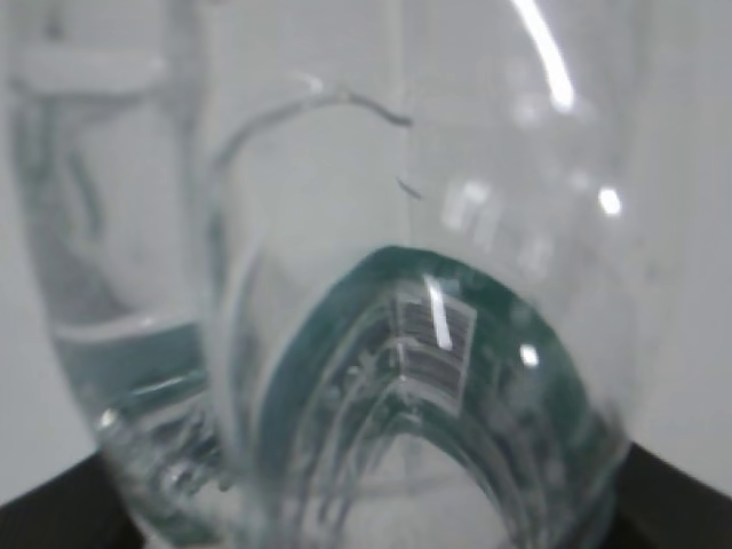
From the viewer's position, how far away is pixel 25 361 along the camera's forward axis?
27.6 cm

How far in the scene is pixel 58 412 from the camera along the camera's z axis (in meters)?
0.301

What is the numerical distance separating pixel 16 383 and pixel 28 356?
0.53 inches

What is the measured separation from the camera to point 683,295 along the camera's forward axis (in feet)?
0.809

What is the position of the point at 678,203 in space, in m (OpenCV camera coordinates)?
(0.142, -0.023, 0.260)

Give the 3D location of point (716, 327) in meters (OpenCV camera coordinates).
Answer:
(0.145, 0.031, 0.237)

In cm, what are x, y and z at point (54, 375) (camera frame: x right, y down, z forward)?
(-16.4, 6.4, 29.5)

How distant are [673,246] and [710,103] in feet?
0.214

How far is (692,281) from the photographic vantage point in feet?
0.804

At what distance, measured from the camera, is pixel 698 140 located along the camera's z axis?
0.253 m

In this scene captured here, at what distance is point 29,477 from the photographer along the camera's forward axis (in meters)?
0.283

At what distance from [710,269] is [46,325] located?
0.314 metres

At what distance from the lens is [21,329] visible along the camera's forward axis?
27.2 cm

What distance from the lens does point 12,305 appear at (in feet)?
0.871

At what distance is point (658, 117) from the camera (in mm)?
270
